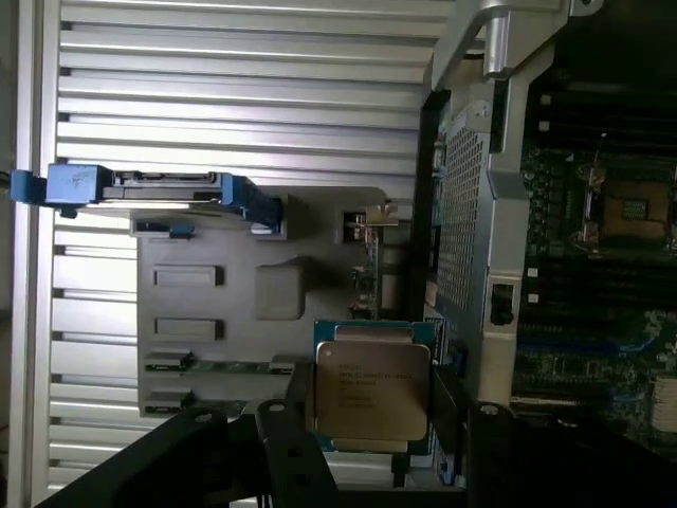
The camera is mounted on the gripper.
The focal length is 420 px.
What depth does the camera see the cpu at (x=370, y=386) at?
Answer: 140 mm
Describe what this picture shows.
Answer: A gripper holds a computer processor above a gray holder with computer parts in it, next to an open computer with a green circuit board.
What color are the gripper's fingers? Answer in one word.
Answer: Black
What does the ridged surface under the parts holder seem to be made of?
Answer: Bare metal, probably aluminum
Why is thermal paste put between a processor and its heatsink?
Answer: To help heat transfer
